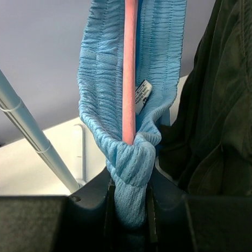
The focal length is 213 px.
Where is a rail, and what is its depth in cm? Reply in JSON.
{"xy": [4, 91], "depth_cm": 19.1}
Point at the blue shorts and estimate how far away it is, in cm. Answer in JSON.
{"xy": [129, 162], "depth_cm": 8.5}
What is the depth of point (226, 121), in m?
0.207
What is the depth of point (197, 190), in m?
0.235
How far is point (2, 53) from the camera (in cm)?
43.1
